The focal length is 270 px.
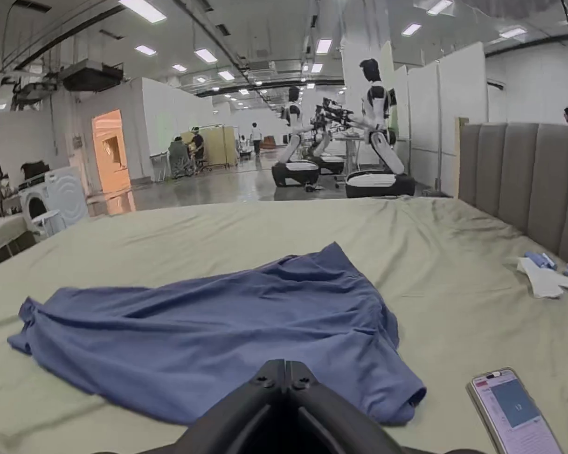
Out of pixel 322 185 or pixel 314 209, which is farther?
pixel 322 185

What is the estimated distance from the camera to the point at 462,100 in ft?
7.513

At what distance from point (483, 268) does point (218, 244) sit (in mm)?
633

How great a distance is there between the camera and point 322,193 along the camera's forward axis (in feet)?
11.725

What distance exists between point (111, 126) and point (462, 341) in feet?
28.977

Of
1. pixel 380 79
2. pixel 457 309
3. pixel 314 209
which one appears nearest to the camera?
pixel 457 309

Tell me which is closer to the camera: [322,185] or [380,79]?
[380,79]

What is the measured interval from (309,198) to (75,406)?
128.26 inches

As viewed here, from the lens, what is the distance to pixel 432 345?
0.286 metres

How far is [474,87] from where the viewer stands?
6.620ft

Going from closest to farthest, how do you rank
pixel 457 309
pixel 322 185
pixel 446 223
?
1. pixel 457 309
2. pixel 446 223
3. pixel 322 185

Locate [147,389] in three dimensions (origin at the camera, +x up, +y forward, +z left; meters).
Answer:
(-0.174, 0.227, 0.150)

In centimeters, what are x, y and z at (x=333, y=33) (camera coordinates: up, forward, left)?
(523.7, 591.2, -131.0)

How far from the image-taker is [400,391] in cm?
20.6

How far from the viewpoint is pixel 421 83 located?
3.190m

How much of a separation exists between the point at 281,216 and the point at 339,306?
1.811ft

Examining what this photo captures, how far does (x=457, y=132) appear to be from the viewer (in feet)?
3.260

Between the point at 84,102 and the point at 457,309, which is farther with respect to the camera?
the point at 84,102

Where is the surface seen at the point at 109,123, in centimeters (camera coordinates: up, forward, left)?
(322.3, 648.6, 514.5)

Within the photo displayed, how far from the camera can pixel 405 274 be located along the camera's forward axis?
0.465 meters

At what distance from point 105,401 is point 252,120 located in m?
8.517

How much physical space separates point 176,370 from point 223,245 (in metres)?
0.419

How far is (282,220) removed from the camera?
0.860 metres
